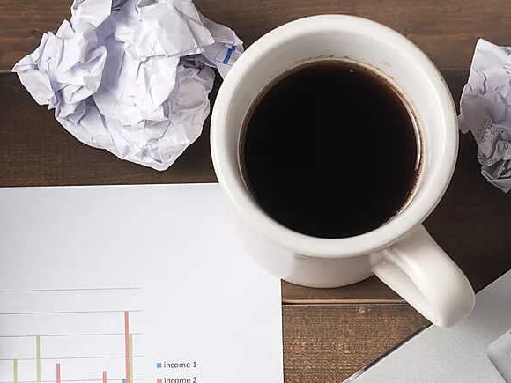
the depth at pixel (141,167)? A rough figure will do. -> 46 cm
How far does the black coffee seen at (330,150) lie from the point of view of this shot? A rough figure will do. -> 41 cm
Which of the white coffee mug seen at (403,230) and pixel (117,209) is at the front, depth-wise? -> The white coffee mug seen at (403,230)
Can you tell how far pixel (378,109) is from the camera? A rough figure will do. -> 40 cm
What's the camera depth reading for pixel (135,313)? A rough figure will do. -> 46 cm
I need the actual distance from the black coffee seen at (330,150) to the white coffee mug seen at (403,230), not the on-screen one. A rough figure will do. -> 7 cm
